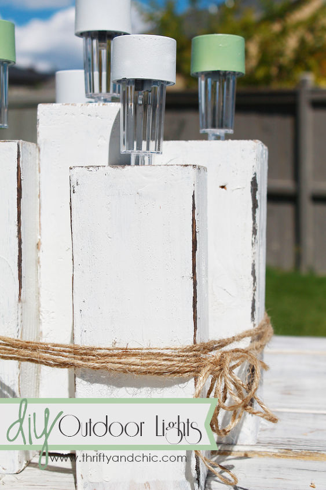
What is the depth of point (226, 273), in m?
1.024
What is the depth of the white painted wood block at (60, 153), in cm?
101.5
